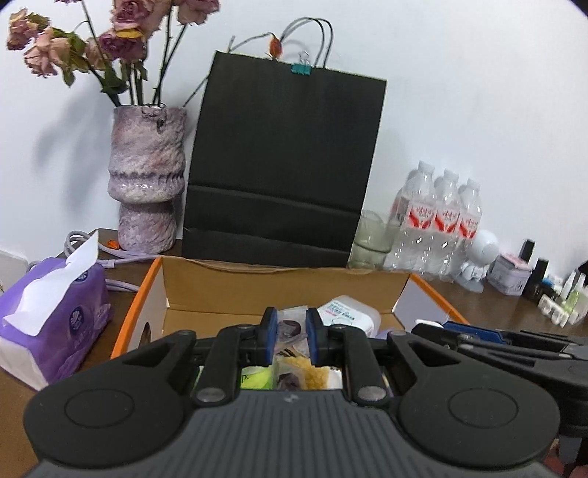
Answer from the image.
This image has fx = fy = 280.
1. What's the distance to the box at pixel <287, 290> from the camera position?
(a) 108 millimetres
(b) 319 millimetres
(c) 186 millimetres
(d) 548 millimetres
(b) 319 millimetres
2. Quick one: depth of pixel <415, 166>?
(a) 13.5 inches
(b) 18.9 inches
(b) 18.9 inches
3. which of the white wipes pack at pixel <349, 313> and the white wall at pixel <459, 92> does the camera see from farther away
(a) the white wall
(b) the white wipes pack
(a) the white wall
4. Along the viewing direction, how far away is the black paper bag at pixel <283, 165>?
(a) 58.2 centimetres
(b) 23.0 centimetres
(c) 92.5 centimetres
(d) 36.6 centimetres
(d) 36.6 centimetres
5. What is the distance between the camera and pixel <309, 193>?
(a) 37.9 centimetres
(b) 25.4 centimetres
(a) 37.9 centimetres
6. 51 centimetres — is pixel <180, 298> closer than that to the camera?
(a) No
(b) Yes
(b) Yes
